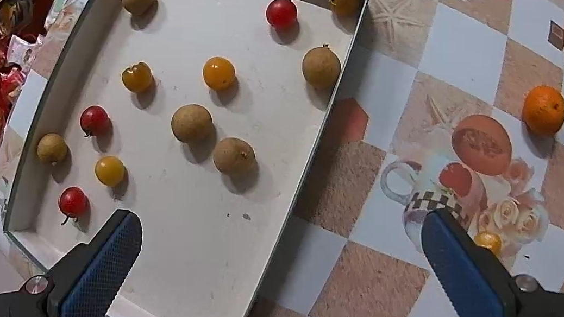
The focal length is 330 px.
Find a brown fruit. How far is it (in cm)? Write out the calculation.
Location: (320, 67)
Endpoints: (306, 53), (335, 82)
Apparent size = √((335 − 306)² + (82 − 53)²) = 41 px
Actual size ≈ 2.6 cm
Distance = focal length × actual size ÷ apparent size = 330 × 2.6 ÷ 41 = 20.9 cm
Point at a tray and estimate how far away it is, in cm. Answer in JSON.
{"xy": [211, 228], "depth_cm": 21.3}
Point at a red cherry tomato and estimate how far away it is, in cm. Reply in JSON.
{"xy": [281, 12], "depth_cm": 22.2}
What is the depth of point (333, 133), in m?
0.222
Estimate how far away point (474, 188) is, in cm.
20.2
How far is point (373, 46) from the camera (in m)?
0.230
